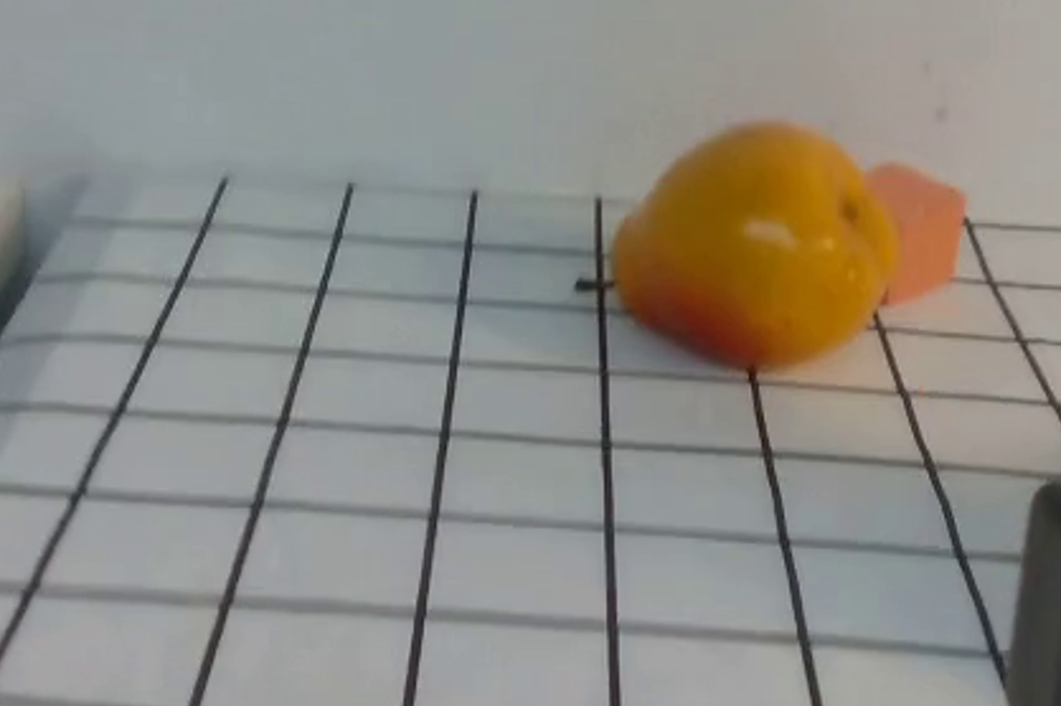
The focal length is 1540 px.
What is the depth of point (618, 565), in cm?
41.0
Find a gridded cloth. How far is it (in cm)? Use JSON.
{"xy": [376, 539], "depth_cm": 41.2}
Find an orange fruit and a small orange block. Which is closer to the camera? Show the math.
Orange fruit: pixel (752, 245), depth ≈ 47.1 cm
Small orange block: pixel (915, 227), depth ≈ 53.7 cm
Compare the depths: 47.1 < 53.7
Answer: orange fruit
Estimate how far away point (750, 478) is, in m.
0.449
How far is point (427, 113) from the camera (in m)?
0.586
